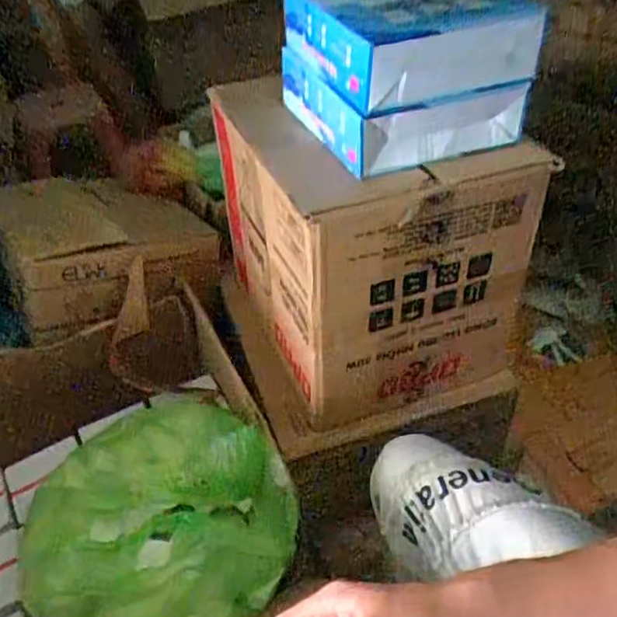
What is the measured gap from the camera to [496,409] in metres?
0.985

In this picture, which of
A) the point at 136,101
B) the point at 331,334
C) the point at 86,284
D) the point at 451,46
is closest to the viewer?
the point at 451,46

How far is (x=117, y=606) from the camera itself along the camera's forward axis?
2.457 feet

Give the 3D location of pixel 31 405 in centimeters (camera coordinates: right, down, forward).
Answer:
(-47.3, 16.5, 105.8)

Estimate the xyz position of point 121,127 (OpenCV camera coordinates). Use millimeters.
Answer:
(-375, -362, 1244)

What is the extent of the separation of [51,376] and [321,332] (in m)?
0.529

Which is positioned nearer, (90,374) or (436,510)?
(436,510)

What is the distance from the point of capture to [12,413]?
1052 millimetres

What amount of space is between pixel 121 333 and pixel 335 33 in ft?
2.030

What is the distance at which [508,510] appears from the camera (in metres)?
0.668

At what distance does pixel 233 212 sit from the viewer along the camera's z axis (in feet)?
3.477

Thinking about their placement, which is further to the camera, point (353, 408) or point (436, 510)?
point (353, 408)

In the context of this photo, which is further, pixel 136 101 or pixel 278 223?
pixel 136 101

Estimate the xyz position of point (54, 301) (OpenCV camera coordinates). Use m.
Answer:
(-0.427, -0.011, 1.044)

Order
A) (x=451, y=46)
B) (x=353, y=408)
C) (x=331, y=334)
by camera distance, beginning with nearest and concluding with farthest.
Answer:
(x=451, y=46), (x=331, y=334), (x=353, y=408)

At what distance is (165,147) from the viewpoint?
4.056 ft

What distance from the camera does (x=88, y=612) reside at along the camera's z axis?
758mm

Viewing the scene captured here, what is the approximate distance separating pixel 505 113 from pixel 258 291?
485 millimetres

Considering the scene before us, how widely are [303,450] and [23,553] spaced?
0.409 m

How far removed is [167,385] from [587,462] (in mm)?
921

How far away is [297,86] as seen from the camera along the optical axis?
31.95 inches

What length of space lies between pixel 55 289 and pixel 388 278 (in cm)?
58.1

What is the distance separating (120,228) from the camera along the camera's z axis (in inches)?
43.49
